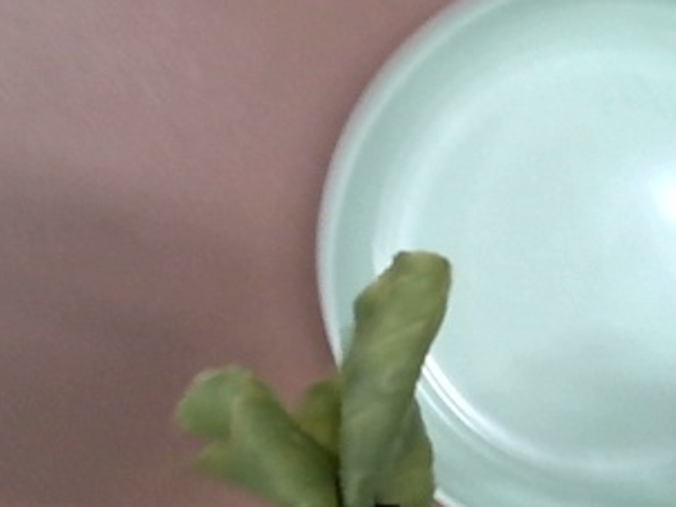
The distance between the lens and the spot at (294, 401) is 32.1 cm.
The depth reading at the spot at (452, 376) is 30.3 cm.
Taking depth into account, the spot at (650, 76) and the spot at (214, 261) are 16.9 cm apart.
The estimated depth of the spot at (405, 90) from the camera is 28.8 cm.
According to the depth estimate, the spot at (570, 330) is 29.7 cm from the camera.
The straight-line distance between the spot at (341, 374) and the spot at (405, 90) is 14.8 cm.
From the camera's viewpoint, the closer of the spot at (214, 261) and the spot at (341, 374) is the spot at (341, 374).
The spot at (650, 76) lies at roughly 28.9 cm from the camera.
